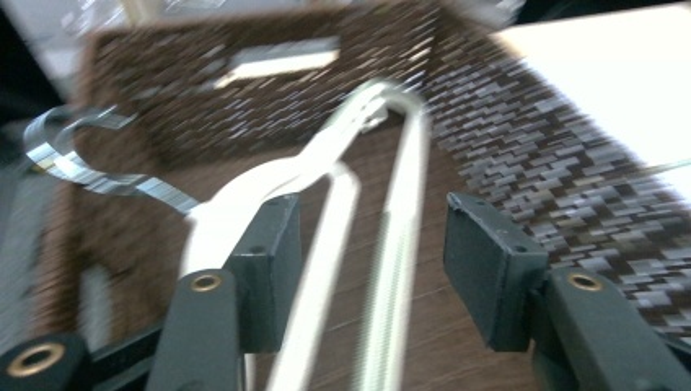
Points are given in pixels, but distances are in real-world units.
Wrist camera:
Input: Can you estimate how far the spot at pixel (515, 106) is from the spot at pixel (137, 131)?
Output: roughly 27.0 centimeters
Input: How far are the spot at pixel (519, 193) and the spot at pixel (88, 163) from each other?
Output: roughly 26.1 centimeters
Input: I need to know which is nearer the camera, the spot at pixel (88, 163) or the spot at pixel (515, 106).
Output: the spot at pixel (88, 163)
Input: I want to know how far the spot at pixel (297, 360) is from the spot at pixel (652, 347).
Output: roughly 19.7 centimeters
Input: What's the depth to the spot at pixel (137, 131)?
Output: roughly 26.4 centimeters
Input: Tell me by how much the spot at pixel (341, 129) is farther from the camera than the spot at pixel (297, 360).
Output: roughly 10.3 centimeters
